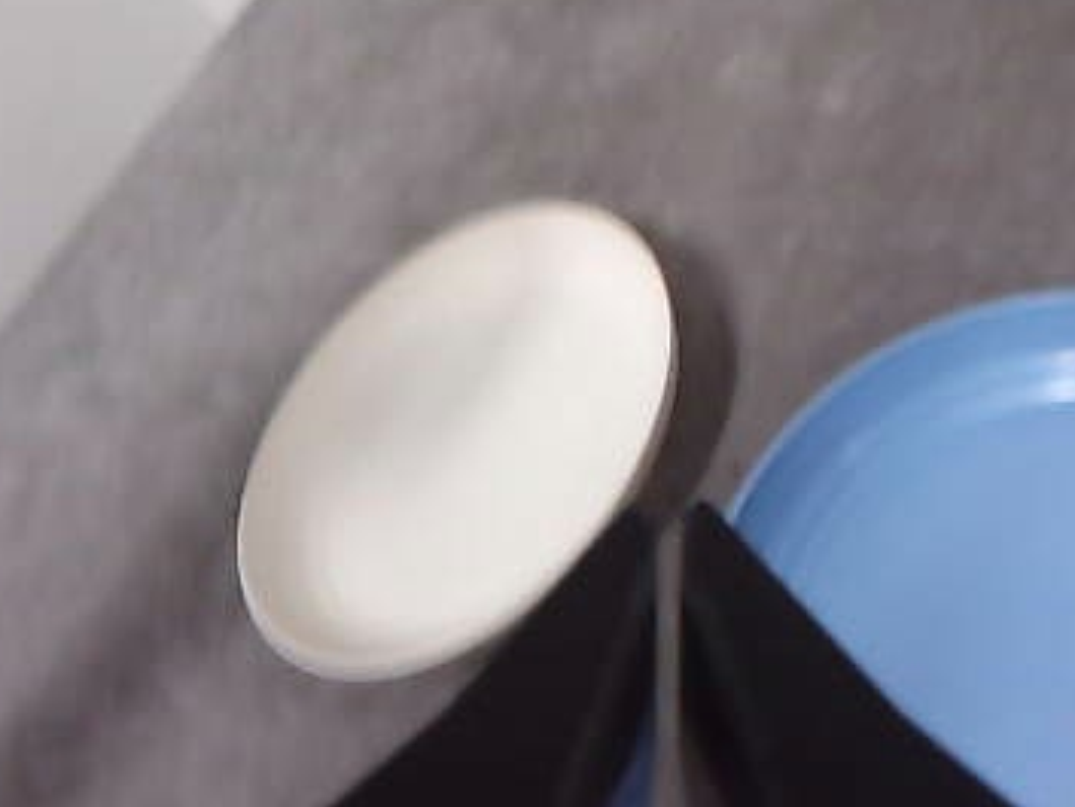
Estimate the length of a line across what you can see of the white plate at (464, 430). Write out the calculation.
True span: about 19.6 cm
Opposite edges: (275, 644), (637, 236)
Span in the image = sqrt((637 - 275)^2 + (644 - 236)^2) = 545 px
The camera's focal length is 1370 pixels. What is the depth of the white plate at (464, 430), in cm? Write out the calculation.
Depth = focal length * true span / span in the image = 1370 * 19.6 / 545 = 49.3 cm
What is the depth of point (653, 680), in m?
0.12
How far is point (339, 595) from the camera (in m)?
0.51
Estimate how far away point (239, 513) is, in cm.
59.4
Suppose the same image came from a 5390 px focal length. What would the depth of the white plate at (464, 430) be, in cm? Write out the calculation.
Depth = focal length * true span / span in the image = 5390 * 19.6 / 545 = 193.8 cm
